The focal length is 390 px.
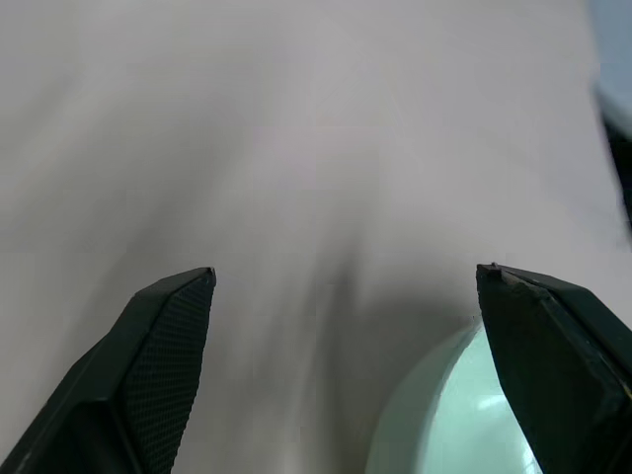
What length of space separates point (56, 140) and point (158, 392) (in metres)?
0.130

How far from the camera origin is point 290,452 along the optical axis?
0.143 meters

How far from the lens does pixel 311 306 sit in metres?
0.174

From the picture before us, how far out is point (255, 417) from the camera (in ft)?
0.466

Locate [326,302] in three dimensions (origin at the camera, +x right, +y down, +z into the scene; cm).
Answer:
(0.7, 3.0, 17.8)

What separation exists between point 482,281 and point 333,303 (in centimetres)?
8.9

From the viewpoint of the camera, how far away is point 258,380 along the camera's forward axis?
0.149 m

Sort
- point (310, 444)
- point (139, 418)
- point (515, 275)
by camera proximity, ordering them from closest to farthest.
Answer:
point (139, 418), point (515, 275), point (310, 444)

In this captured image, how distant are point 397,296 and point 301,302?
53 millimetres

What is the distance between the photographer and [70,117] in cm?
15.8

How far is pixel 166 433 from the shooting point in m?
0.070

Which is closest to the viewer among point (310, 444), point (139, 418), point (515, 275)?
point (139, 418)

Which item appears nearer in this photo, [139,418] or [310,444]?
[139,418]

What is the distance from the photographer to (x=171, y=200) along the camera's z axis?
163 mm

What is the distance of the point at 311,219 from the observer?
193 mm

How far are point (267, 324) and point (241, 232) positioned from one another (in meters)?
0.042

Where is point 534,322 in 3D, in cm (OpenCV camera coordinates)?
(4.2, 1.6, 7.3)

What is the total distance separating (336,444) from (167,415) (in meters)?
0.104

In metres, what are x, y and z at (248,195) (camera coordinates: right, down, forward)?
(-0.029, -0.020, 0.183)

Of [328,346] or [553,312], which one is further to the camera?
[328,346]

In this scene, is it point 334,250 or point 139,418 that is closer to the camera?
point 139,418

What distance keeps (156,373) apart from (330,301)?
0.389 feet

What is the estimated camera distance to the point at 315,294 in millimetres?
178
